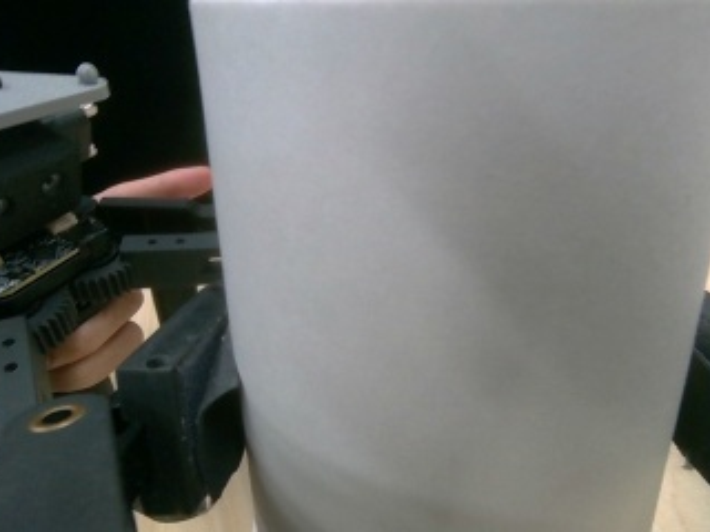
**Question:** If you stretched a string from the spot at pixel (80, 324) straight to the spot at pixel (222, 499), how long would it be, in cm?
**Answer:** Around 10.2 cm, point to point.

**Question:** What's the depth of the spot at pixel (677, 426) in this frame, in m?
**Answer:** I'd estimate 0.075 m.

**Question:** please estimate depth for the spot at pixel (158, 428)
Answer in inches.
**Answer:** Around 2.7 in.

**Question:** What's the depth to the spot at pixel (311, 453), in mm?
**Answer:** 64 mm.

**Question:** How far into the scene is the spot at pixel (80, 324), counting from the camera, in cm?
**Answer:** Around 18.1 cm.

